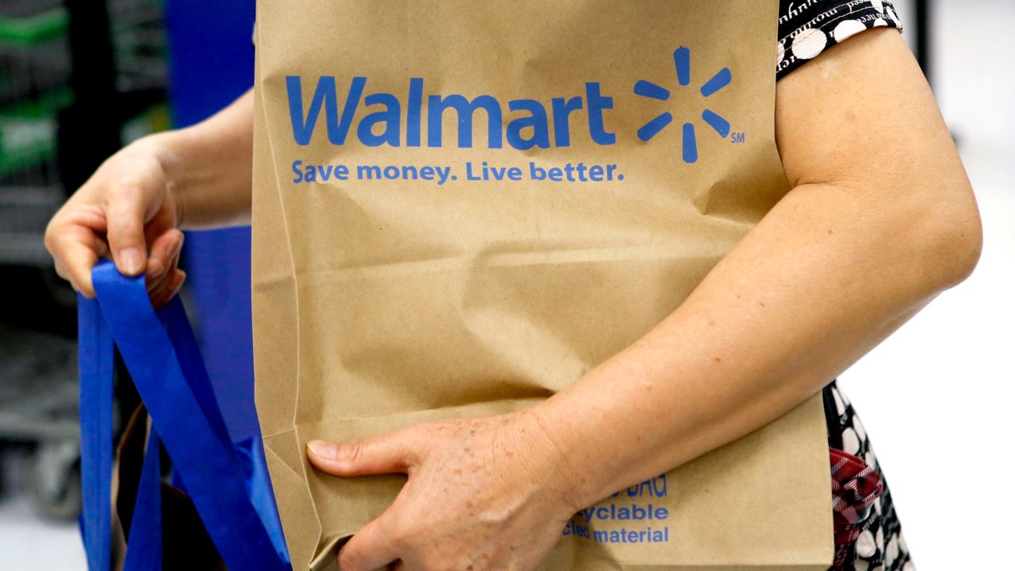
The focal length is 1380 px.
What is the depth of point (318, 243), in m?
0.853
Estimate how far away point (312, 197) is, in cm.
84.9
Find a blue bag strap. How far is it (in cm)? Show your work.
Pixel: (180, 419)
Edge pixels: (107, 261), (247, 569)
Size in the image = √((247 - 107)² + (569 - 261)²) = 338 px
Real size ≈ 22.0 cm
Distance from the camera = focal length × real size / size in the image = 1380 × 22.0 / 338 = 89.8 cm
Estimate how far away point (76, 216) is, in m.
0.988
